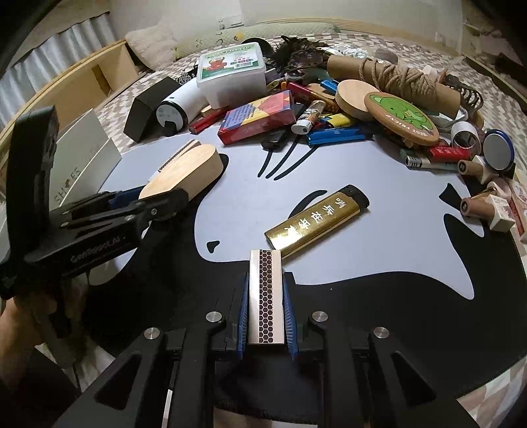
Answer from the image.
The true width of the gold lighter at 304,227 is 2.2 cm.
By my estimate, the gold lighter at 304,227 is 13.4 cm from the camera.
